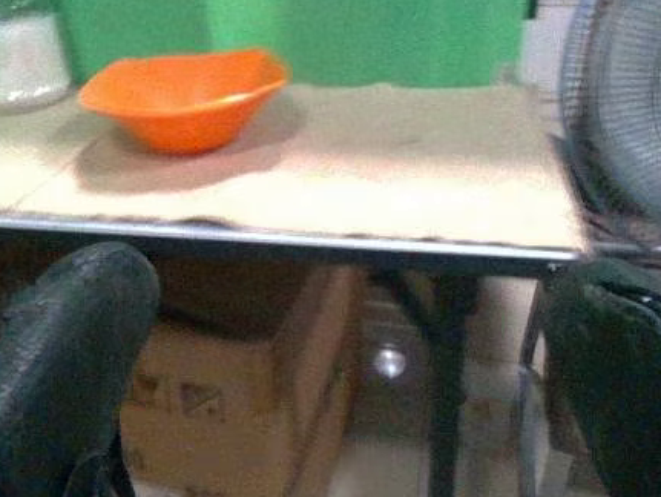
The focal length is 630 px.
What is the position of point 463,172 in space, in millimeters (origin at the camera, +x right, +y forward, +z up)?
(100, 475, 57)

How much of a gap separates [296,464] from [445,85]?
0.469 metres

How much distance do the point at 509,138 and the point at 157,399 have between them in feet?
1.448

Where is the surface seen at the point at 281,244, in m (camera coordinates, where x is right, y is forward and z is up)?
(-0.032, 0.399, 0.003)

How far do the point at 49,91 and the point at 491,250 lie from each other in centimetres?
50.8

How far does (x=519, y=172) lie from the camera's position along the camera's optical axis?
0.472m

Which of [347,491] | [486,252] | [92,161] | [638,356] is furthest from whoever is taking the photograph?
[347,491]

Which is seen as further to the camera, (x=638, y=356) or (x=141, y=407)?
(x=141, y=407)

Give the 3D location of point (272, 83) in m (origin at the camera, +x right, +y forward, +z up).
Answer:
(-0.051, 0.544, 0.145)

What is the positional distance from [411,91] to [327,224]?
0.918ft

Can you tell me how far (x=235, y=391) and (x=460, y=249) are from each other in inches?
13.25

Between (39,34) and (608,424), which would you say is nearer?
(608,424)

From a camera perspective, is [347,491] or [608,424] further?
[347,491]

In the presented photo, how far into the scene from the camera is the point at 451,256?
38.4 cm

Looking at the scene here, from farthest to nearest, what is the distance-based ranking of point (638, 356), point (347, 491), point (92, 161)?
1. point (347, 491)
2. point (92, 161)
3. point (638, 356)

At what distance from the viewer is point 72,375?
0.070 meters

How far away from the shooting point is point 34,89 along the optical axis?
638mm

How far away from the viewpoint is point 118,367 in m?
0.083

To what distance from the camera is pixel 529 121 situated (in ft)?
1.818

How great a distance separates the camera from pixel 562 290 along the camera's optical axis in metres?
0.093

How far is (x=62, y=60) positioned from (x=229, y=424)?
433mm

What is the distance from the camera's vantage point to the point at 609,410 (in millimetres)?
82

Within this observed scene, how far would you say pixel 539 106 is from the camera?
0.584m
